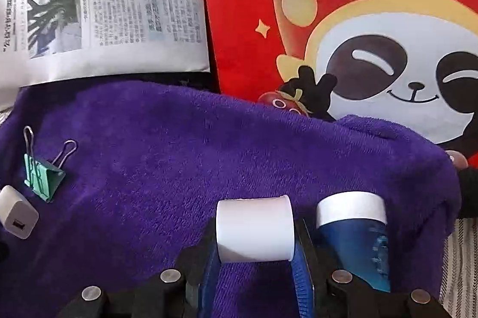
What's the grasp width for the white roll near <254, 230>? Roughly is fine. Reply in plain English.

Best guess: 3 centimetres.

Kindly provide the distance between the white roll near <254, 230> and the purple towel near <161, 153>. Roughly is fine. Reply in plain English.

~10 centimetres

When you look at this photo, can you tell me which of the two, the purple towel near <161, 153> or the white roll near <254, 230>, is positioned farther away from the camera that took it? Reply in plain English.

The purple towel is the farther one.

